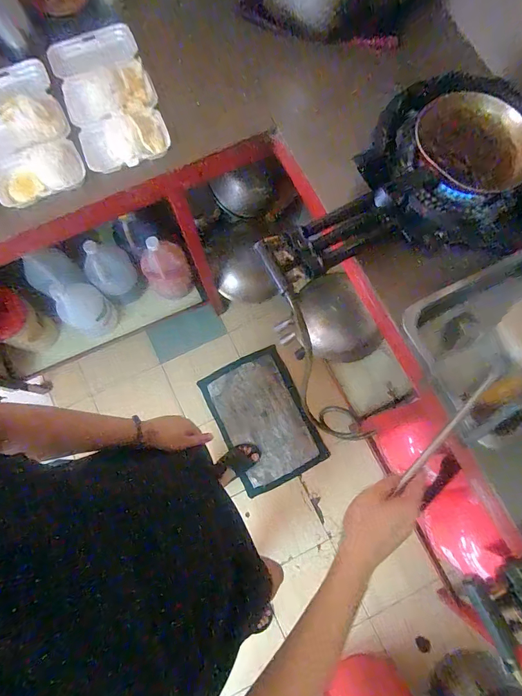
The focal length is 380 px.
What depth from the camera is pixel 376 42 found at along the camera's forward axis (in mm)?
933

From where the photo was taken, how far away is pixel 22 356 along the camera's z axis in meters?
1.38

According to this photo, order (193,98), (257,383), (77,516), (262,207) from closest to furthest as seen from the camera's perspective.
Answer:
(77,516), (193,98), (262,207), (257,383)

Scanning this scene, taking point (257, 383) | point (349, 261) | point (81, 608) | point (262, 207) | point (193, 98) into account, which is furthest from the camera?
point (257, 383)

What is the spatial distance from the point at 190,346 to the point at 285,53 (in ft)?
3.35

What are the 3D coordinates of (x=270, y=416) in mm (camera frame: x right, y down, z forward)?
(41, 283, 1506)

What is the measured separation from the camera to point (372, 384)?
4.599ft

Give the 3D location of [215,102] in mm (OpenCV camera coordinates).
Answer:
(-139, -770, 1256)

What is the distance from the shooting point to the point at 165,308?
151.4 cm

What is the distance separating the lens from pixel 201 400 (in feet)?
5.47

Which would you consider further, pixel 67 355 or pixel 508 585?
pixel 67 355

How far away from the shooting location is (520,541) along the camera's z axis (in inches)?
23.96

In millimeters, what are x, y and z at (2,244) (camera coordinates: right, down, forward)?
(-539, -213, 831)

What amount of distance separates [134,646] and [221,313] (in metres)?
1.21

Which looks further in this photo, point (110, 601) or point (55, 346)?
point (55, 346)

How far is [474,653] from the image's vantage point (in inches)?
46.48

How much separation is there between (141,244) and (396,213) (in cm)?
86.6

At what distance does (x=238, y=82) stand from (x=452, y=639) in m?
1.96

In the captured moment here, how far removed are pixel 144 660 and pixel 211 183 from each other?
1299mm

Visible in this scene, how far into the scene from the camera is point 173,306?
1515 millimetres

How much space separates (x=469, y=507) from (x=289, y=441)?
0.66m

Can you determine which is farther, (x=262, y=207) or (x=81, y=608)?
(x=262, y=207)

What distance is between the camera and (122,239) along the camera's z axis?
1269 mm
